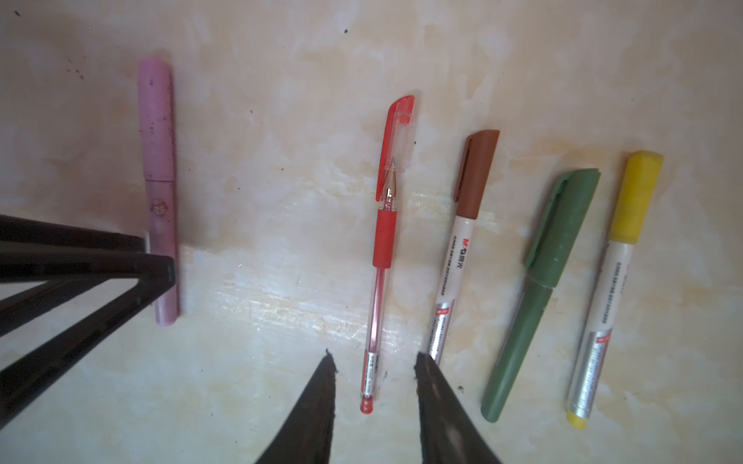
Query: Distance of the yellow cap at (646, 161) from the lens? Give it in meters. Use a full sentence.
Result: In this image, the depth of the yellow cap at (646, 161) is roughly 0.123 meters.
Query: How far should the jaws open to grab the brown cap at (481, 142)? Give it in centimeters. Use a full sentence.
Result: A grasp on the brown cap at (481, 142) requires a jaw opening of about 1.4 centimeters.
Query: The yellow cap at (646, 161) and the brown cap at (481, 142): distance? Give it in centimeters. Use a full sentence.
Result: The vector from the yellow cap at (646, 161) to the brown cap at (481, 142) has a length of 7.8 centimeters.
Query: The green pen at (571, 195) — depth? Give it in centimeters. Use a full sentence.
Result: The camera is separated from the green pen at (571, 195) by 12.8 centimeters.
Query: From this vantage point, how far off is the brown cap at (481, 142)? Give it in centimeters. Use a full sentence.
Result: The brown cap at (481, 142) appears at a camera distance of 12.7 centimeters.
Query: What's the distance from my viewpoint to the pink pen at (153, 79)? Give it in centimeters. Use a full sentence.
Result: The z-distance from the camera to the pink pen at (153, 79) is 13.2 centimeters.
